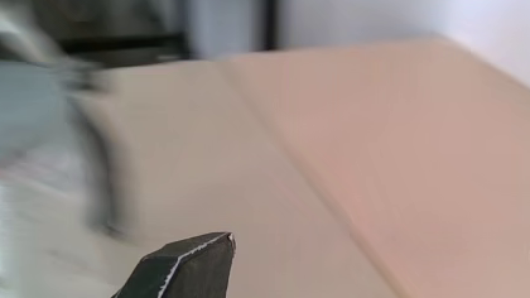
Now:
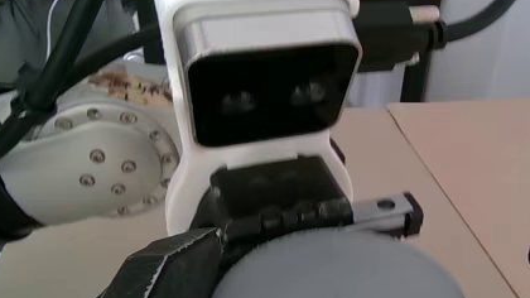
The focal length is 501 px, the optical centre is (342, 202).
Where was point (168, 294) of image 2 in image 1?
on the gripper
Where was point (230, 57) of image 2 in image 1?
out of view
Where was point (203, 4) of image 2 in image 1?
out of view
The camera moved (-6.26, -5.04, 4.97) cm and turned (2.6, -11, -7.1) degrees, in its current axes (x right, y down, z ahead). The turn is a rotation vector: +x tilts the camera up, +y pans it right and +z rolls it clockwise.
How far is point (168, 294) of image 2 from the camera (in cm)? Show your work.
In image 1: it moves with the camera, so can't triangulate
Depth by eye ≈ 7.0 cm
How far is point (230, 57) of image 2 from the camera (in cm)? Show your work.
In image 1: out of view, so can't triangulate
Depth by eye ≈ 10.4 cm
